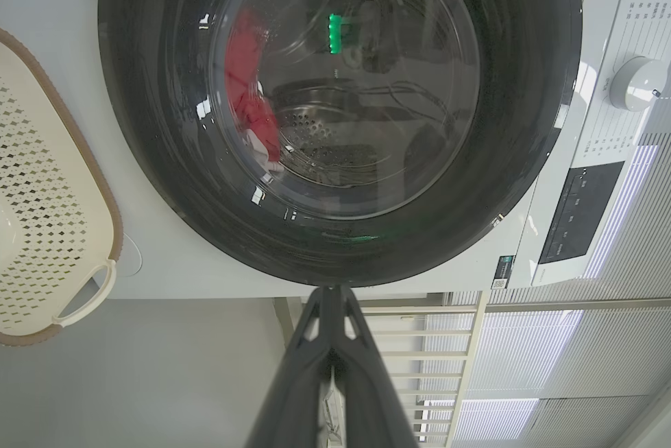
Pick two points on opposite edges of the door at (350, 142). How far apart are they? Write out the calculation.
Physical size ≈ 44.6 cm
Opposite edges: (127, 142), (552, 142)
Apparent size = 552 − 127 = 425 px
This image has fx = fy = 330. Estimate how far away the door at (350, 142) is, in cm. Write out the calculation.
Depth = focal length × physical size / apparent size = 330 × 44.6 / 425 = 34.6 cm
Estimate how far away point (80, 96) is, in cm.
35.4
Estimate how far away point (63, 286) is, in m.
0.380
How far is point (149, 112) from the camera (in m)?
0.336
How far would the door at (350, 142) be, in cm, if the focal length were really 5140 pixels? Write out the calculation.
Depth = focal length × physical size / apparent size = 5140 × 44.6 / 425 = 539.4 cm
